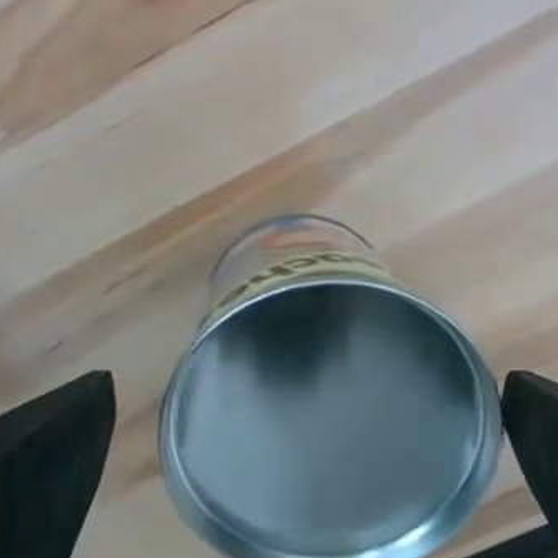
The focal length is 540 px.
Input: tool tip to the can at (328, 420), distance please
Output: 0.3 inches.
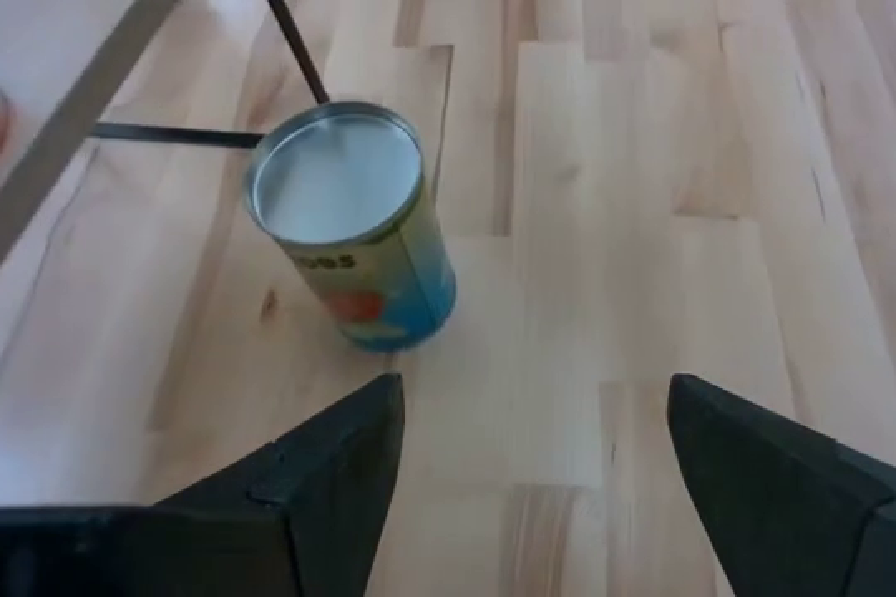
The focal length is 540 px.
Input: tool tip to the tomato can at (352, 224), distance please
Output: 4.3 inches.
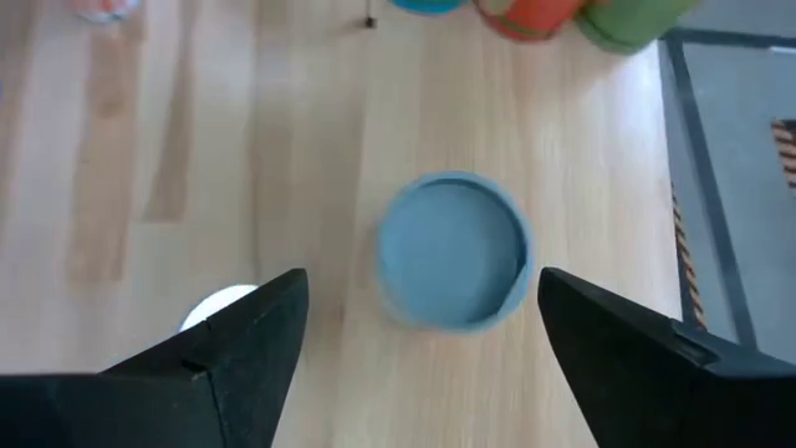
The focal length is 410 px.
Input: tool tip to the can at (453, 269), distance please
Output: 2.1 inches.
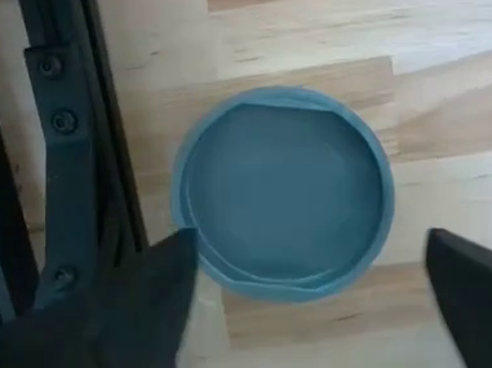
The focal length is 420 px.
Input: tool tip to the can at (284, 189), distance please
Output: 0.9 inches.
